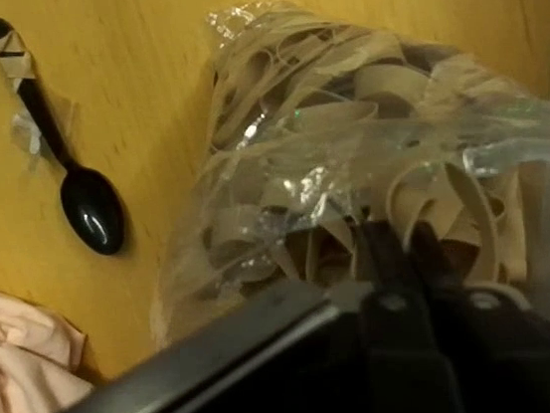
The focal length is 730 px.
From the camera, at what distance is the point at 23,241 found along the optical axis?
0.484 m

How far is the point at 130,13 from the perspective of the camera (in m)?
0.410

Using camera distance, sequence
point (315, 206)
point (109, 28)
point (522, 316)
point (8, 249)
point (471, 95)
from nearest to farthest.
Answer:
point (522, 316)
point (315, 206)
point (471, 95)
point (109, 28)
point (8, 249)

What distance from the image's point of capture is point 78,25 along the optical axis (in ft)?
1.374

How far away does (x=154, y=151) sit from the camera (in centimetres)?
44.1

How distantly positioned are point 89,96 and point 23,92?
0.038m

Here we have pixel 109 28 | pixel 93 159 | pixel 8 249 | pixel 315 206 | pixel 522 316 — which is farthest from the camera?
pixel 8 249

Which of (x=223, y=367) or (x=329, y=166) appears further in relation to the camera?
(x=329, y=166)

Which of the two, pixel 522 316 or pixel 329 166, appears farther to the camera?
pixel 329 166

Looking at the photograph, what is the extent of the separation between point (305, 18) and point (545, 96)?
0.138 m

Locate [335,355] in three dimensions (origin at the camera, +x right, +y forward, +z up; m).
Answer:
(0.010, 0.117, -0.024)

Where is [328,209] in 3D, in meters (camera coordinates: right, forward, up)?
(0.013, 0.176, -0.001)

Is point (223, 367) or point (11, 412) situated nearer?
point (223, 367)

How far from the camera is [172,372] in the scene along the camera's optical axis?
0.103 m

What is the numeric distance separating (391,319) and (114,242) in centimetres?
35.4

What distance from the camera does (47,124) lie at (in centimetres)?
43.5

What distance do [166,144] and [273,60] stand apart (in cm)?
14.2

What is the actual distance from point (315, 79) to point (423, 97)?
0.040 metres

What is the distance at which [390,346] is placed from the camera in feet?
0.374

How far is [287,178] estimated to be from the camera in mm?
185

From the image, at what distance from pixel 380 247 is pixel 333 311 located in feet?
0.131

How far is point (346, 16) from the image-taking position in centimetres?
38.9

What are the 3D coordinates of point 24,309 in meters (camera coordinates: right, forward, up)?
(-0.165, 0.480, -0.068)
